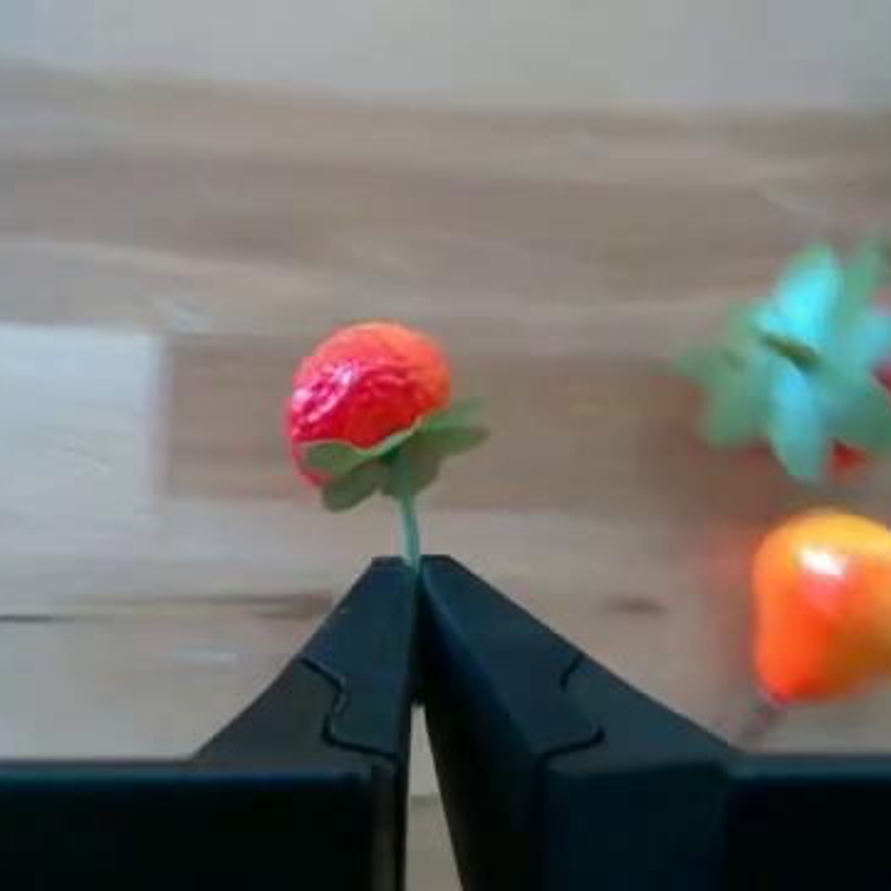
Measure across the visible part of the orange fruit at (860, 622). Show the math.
True size ≈ 3.0 cm
Edges: (857, 517), (862, 687)
Size in pixels = sqrt((862 - 857)^2 + (687 - 517)^2) = 170 px
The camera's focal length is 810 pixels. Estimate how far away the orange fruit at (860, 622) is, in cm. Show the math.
Distance from the camera = focal length * true size / size in pixels = 810 * 3.0 / 170 = 14.3 cm
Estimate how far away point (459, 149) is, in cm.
16.3
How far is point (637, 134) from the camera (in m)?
0.164
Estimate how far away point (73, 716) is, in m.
0.153
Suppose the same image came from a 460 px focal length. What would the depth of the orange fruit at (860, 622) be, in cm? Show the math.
Distance from the camera = focal length * true size / size in pixels = 460 * 3.0 / 170 = 8.1 cm
